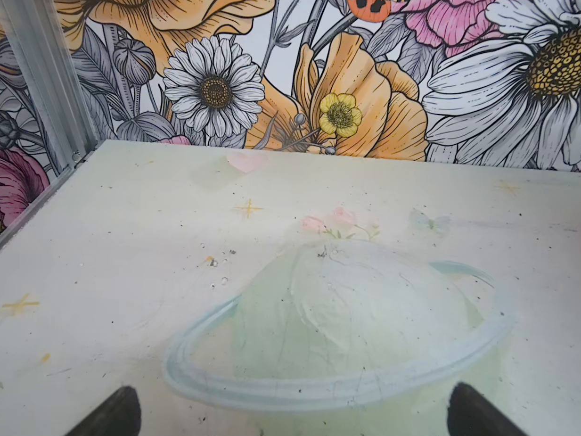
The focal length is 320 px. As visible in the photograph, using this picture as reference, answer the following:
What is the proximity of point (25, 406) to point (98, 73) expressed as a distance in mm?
365

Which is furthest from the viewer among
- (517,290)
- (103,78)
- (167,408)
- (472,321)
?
(103,78)

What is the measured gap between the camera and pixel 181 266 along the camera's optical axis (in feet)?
0.891

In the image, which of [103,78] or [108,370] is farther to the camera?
[103,78]

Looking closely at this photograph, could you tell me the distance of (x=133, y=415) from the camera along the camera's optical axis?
0.094m

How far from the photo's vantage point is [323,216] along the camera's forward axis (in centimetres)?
33.4

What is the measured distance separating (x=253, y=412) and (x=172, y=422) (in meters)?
0.046

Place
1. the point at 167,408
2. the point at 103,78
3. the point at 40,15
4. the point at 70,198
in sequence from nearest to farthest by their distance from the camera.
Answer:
the point at 167,408 < the point at 70,198 < the point at 40,15 < the point at 103,78

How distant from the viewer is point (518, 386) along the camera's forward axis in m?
0.210

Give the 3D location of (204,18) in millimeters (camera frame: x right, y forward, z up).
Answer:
(-99, 373, 215)

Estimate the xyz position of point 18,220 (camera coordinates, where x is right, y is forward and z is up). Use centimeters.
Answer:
(-31.1, 36.9, -0.3)

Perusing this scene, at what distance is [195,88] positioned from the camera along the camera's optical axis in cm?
42.0

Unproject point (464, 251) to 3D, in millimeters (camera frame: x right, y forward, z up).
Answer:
(170, 307, -31)

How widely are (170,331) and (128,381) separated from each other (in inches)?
1.48

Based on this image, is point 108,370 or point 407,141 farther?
point 407,141

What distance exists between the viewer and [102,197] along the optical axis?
1.094 ft

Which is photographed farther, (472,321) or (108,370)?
(472,321)

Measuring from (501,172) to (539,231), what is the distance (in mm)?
118

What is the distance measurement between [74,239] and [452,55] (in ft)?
1.483

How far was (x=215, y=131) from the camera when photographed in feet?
1.488

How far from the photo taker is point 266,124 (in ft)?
1.463

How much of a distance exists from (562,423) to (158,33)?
49.8cm

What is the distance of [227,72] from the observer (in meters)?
0.408
